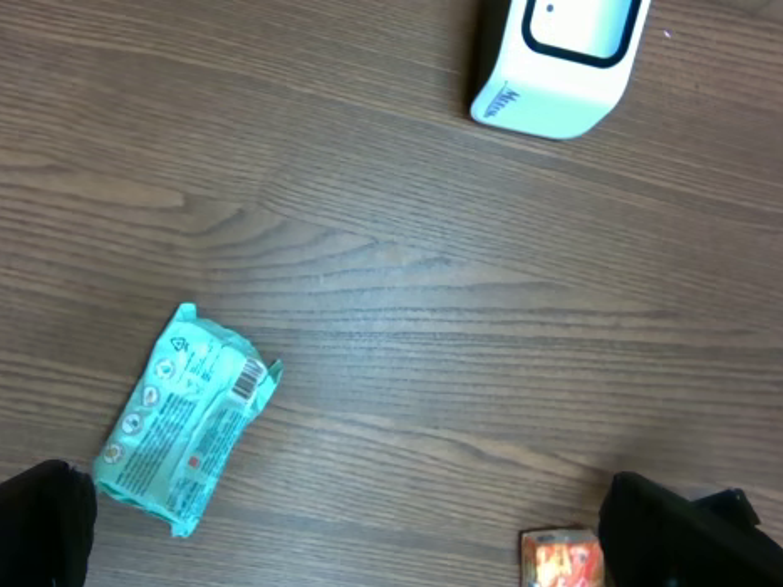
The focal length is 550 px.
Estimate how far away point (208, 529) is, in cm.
34.8
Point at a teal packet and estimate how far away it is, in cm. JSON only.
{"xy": [208, 383], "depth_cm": 33.3}
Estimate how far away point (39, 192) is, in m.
0.341
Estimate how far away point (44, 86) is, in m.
0.345
